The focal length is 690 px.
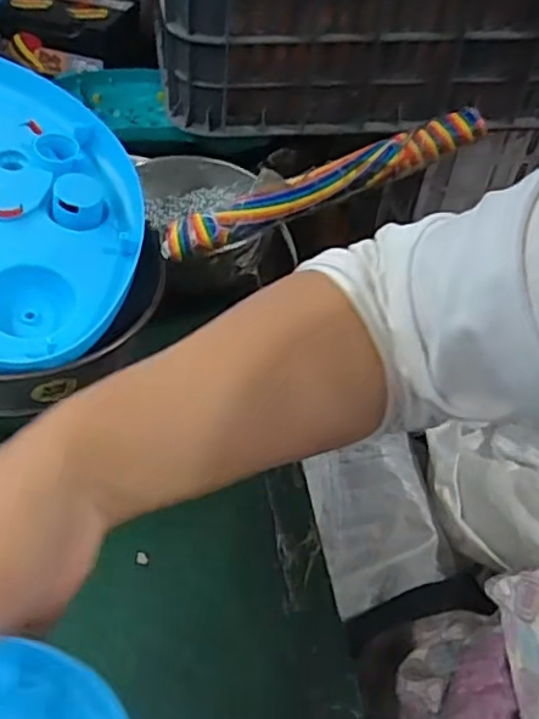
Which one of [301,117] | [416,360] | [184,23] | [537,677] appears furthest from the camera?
[301,117]

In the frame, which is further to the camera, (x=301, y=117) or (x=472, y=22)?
(x=301, y=117)

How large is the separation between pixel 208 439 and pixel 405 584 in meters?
0.436

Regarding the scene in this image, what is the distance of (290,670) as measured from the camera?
36.8 cm

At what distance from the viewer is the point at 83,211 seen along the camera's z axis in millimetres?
444

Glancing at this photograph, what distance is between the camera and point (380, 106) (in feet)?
2.121

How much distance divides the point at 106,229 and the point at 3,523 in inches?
10.75

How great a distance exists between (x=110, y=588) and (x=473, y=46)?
0.529 meters

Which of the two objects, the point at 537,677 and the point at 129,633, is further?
the point at 129,633

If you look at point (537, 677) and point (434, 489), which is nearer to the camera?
point (537, 677)

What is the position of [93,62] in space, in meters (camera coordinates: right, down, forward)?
(-0.196, -0.331, 0.738)

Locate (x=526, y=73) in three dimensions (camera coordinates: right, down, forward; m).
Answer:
(0.231, -0.260, 0.636)

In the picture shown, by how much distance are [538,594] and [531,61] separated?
1.749ft

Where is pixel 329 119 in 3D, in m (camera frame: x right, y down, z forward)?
(0.056, -0.229, 0.654)

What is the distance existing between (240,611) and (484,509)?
0.338 m

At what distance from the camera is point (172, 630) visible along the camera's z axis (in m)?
0.376

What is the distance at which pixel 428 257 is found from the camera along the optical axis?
328 millimetres

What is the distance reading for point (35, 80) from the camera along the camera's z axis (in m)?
0.491

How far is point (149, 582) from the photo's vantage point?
392mm

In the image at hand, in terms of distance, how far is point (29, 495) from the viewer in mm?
228

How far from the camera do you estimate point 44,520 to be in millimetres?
232

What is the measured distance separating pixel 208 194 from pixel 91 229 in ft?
0.579

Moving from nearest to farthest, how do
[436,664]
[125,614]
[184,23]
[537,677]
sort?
[537,677]
[125,614]
[436,664]
[184,23]
